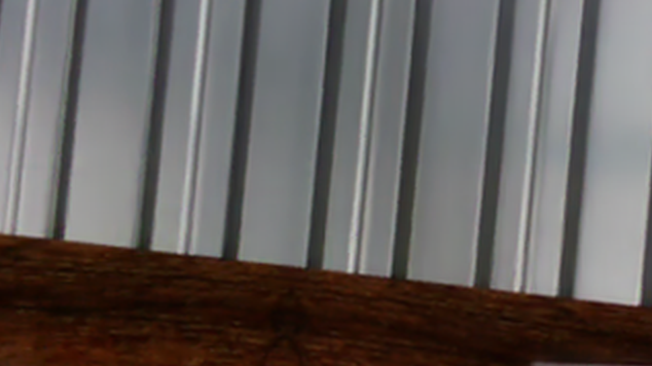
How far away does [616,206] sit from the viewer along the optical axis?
1.414 feet

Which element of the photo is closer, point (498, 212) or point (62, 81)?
point (498, 212)

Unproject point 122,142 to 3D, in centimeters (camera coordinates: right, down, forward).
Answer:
(-9.5, -1.8, 46.1)

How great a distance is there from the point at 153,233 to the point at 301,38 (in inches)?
4.57

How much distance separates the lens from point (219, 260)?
0.450m

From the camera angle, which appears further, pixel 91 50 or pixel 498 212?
pixel 91 50

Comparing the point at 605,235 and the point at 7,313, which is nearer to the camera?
the point at 605,235

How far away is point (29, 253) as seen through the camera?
460 mm

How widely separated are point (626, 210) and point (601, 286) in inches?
1.52

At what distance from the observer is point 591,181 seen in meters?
0.433

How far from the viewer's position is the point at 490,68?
0.444 m

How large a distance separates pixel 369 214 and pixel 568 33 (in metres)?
0.130

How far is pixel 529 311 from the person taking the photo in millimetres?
430

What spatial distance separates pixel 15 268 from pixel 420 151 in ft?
0.645

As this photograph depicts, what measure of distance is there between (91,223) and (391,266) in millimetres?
142

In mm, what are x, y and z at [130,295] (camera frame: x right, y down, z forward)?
(-91, 53, 452)

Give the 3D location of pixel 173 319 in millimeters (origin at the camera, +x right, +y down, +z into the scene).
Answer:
(-71, 65, 449)

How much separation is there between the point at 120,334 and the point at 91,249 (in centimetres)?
4.2

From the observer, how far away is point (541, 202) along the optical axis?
1.429ft

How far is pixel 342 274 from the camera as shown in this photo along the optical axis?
442mm

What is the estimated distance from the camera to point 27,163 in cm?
46.5
